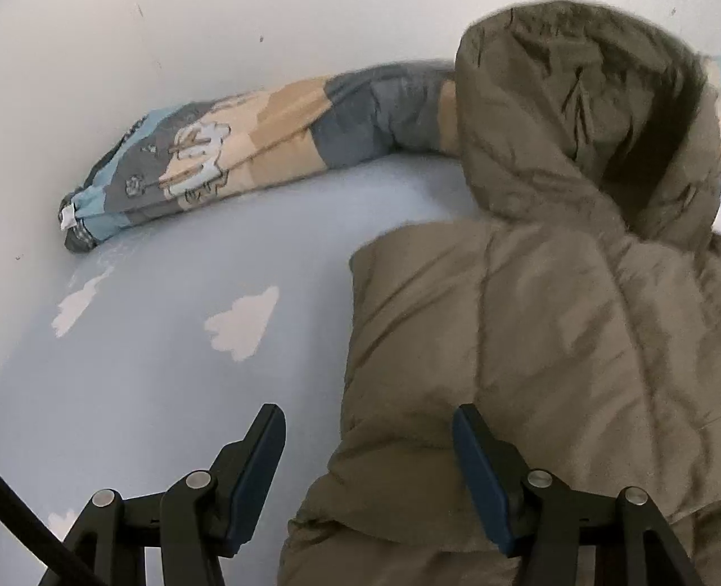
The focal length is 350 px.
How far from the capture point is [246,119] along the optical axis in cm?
52.4

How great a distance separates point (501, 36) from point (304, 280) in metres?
0.30

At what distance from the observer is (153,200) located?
0.50 metres

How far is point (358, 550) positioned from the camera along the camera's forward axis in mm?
115

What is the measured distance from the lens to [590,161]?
0.947 feet

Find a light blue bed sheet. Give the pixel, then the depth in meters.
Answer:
(148, 373), 0.274 meters

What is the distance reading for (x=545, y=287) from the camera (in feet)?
0.48

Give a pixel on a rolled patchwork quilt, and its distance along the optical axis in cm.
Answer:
(215, 153), 48.6 cm

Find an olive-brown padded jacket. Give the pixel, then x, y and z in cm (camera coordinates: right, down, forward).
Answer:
(569, 350), at (8.3, 2.2, 11.9)

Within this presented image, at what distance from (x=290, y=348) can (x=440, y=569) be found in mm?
189

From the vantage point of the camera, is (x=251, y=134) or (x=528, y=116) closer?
(x=528, y=116)

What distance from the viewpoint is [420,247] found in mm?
190

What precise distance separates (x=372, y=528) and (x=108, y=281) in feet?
1.77

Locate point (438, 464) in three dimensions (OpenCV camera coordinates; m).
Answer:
(0.029, 0.063, 0.114)

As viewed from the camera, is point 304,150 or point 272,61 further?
point 272,61

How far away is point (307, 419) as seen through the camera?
209 millimetres

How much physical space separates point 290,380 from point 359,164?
37.2cm

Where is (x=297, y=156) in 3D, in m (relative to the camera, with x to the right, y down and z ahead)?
(-0.090, -0.196, 0.466)

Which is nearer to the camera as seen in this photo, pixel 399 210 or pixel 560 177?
pixel 560 177

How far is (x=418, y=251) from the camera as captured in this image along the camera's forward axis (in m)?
0.19

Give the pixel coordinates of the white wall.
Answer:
(91, 30)
